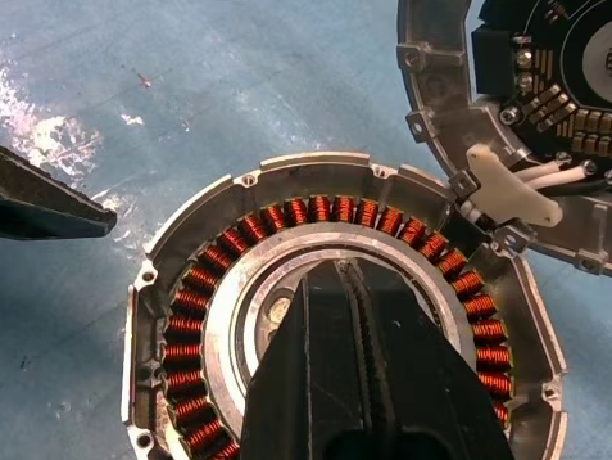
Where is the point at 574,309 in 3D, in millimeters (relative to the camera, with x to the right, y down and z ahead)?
(83, 24, 160)

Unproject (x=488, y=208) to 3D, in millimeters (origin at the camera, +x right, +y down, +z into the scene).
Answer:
(44, -5, 125)

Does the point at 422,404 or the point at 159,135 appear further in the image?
the point at 159,135

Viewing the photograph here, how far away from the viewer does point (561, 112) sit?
0.10 m

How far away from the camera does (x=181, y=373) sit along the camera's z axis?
11.4 centimetres

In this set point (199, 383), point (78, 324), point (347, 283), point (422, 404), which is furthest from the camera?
point (78, 324)

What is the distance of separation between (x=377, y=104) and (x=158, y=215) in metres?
0.10

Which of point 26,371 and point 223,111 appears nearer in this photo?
point 26,371

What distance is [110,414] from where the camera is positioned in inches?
5.22

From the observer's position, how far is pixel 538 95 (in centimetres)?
10.8

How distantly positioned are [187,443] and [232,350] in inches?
0.86

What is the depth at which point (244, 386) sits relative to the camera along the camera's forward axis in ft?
0.37

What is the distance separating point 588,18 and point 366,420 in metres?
0.08

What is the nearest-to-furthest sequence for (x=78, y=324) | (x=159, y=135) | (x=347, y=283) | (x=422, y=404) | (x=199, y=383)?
1. (x=422, y=404)
2. (x=347, y=283)
3. (x=199, y=383)
4. (x=78, y=324)
5. (x=159, y=135)

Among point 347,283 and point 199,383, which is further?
point 199,383

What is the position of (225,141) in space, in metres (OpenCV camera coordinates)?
(-0.030, -0.032, 0.182)

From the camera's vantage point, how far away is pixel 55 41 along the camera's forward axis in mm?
200

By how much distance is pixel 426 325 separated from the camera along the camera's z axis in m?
0.08

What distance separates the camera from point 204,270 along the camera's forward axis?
0.415ft

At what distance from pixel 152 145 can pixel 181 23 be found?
2.62 inches

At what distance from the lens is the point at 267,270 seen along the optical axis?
0.419ft

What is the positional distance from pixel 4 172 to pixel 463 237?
10.8cm

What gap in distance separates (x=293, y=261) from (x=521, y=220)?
0.06m
